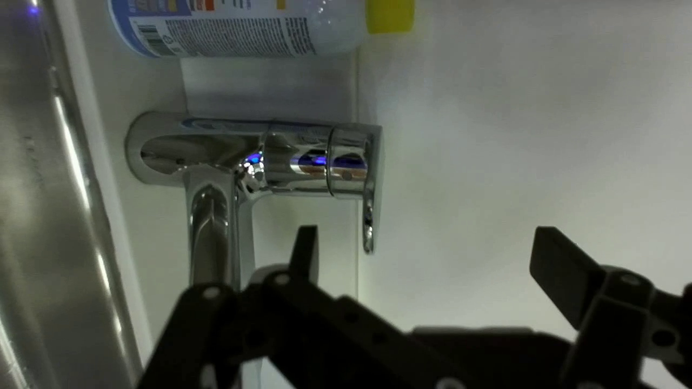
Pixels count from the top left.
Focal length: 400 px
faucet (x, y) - <292, 160>
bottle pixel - <238, 33>
